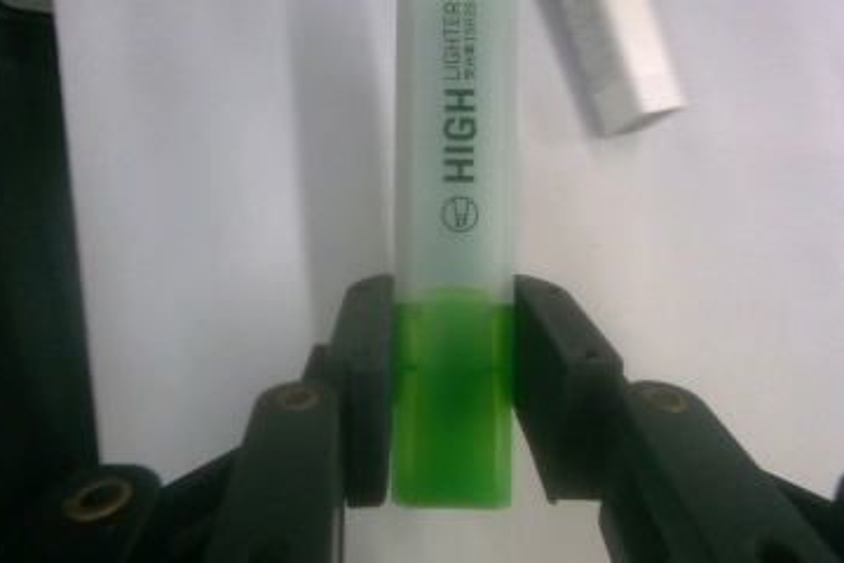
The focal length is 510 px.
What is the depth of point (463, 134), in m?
0.081
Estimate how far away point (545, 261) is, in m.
0.156
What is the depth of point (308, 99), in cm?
14.1
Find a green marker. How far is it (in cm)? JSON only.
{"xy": [453, 273], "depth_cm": 8.1}
